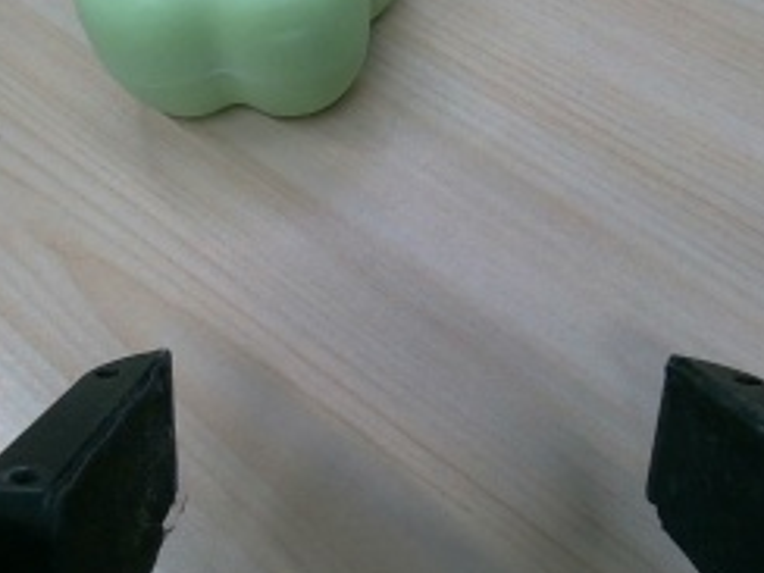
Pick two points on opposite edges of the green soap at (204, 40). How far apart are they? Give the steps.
Physical size ≈ 4.9 cm
Opposite edges: (92, 40), (367, 40)
Size in pixels = 367 - 92 = 275 px
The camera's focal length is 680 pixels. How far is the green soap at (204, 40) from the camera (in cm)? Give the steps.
Distance from the camera = focal length * physical size / size in pixels = 680 * 4.9 / 275 = 12.1 cm
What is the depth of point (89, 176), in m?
0.14
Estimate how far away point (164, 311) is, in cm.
13.4
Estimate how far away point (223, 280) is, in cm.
13.4
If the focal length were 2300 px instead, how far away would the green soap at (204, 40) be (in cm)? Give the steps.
Distance from the camera = focal length * physical size / size in pixels = 2300 * 4.9 / 275 = 41.0 cm
